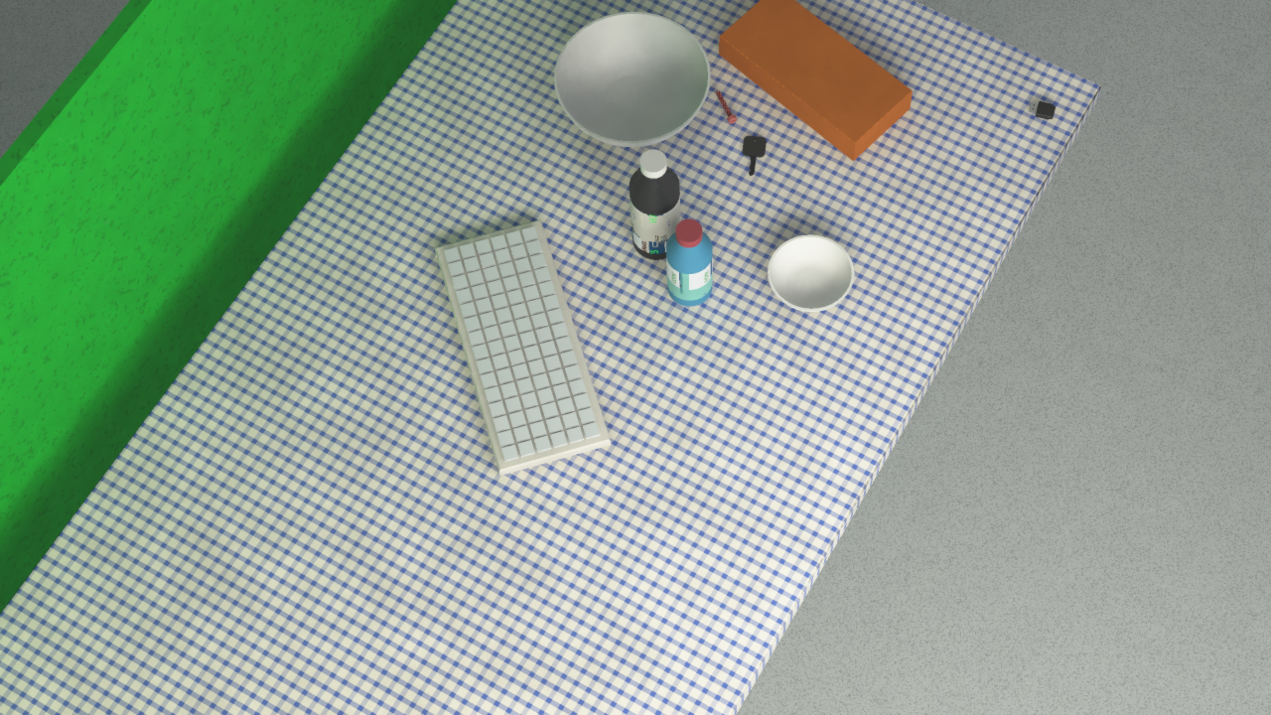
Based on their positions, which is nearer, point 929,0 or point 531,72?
point 531,72

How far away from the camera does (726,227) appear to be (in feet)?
8.86

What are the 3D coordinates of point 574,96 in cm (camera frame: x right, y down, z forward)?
(-7.4, -31.6, 276.2)

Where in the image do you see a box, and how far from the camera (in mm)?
(815,73), 2743 mm

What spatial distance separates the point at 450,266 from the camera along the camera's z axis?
8.757 ft

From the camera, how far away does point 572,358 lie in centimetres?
261.1

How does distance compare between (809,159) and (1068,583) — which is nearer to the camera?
(809,159)

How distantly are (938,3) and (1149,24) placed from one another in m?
0.33

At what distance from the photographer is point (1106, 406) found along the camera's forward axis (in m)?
3.29

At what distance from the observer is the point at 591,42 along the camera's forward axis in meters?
2.78

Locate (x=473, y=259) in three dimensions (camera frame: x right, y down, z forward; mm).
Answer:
(-190, -115, 2672)

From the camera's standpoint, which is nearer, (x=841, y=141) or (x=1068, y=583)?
(x=841, y=141)

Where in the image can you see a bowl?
[632,78]

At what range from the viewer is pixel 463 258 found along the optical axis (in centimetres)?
267.6

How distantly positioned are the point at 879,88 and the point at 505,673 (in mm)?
837

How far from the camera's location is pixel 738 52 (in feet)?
9.07

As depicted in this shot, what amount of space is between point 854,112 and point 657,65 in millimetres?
255

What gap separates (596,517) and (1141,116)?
138.1 centimetres

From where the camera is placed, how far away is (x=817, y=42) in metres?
2.76
